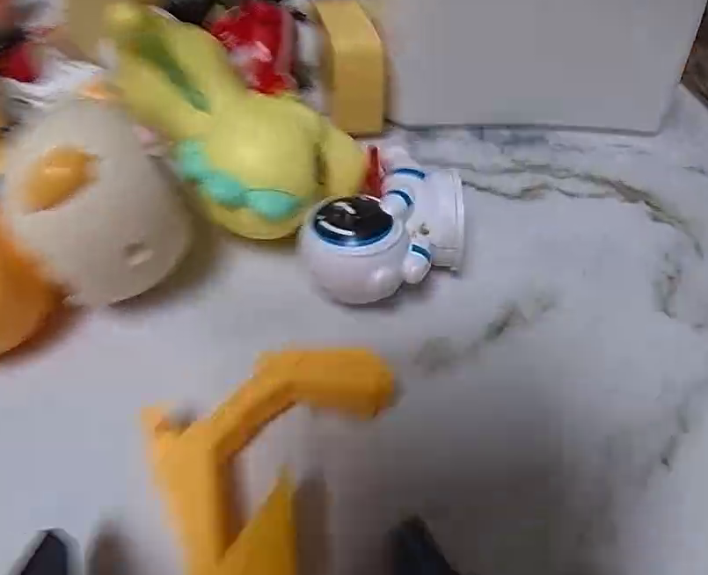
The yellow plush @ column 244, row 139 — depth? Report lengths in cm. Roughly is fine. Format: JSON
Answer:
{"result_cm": 15}
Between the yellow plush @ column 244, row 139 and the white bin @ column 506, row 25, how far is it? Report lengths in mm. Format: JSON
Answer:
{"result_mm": 113}
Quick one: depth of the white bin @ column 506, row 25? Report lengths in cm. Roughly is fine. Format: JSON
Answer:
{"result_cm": 18}
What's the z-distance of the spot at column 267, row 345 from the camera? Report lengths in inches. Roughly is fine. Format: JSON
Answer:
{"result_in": 6}
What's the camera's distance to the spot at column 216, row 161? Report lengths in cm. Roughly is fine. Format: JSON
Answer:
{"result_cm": 15}
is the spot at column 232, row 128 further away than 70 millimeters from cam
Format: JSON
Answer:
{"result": true}
